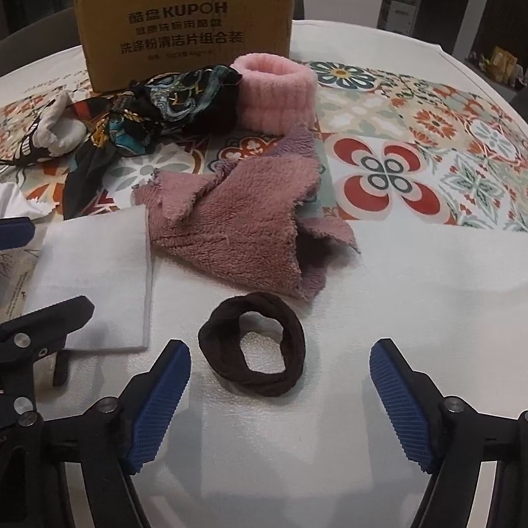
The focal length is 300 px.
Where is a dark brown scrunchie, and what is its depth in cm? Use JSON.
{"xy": [219, 335], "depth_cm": 12.9}
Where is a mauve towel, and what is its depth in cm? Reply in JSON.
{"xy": [232, 222], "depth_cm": 14.6}
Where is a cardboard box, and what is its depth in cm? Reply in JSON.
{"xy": [194, 11], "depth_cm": 20.7}
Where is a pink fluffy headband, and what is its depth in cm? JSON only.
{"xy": [276, 88], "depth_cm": 19.4}
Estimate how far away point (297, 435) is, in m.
0.12
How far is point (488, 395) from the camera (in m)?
0.13
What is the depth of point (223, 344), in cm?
12.9
